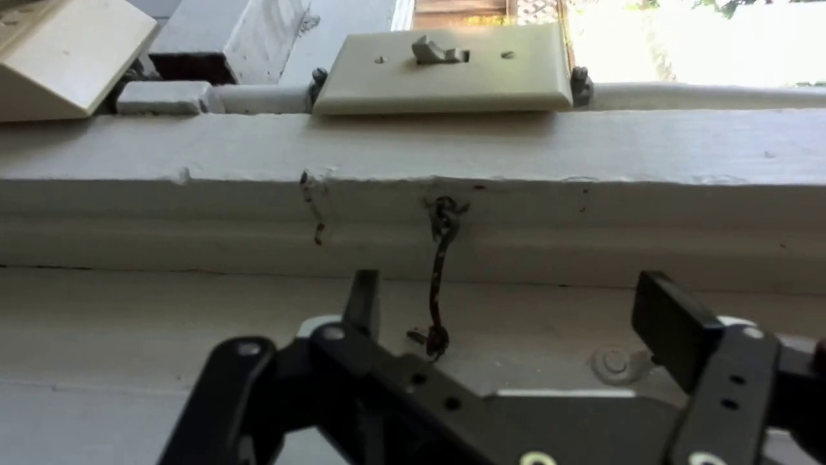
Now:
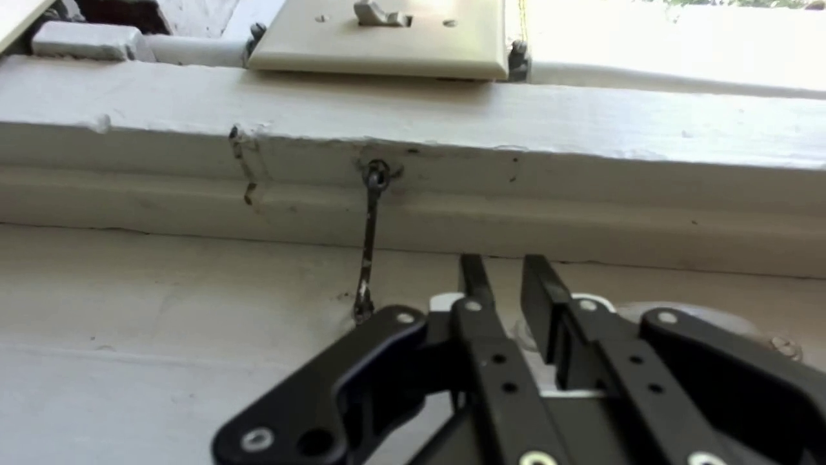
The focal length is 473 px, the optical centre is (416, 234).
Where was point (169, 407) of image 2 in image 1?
hidden
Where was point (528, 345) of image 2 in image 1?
[606, 378]
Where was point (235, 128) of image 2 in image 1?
[305, 174]
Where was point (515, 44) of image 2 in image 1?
[575, 71]
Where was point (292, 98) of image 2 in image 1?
[357, 140]
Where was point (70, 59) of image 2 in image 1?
[150, 116]
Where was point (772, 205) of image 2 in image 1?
out of view
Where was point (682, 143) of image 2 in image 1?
[765, 165]
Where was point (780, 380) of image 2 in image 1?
on the gripper
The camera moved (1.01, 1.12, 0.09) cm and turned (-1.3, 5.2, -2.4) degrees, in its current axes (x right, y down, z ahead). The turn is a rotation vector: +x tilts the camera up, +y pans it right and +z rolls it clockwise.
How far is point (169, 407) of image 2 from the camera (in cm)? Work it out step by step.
Same point in image 1: hidden, so can't triangulate
Depth by eye ≈ 18.5 cm
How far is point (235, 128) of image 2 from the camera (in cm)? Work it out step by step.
Same point in image 1: (305, 174)
Lens distortion: small
Without the rotation = (305, 174) rotated by (1.3, -5.2, 2.4) degrees = (261, 156)
Disparity in y = 156 - 128 = 28 px
Pixels from centre = 156 - 234 = -78 px
Depth = (focal length · move down - pixels from centre · move ahead) / disparity = (473 · 1.12 - (-78) · 0.09) / 28 = (529.76 - (-7.02)) / 28 = 536.78 / 28 = 19.2 cm
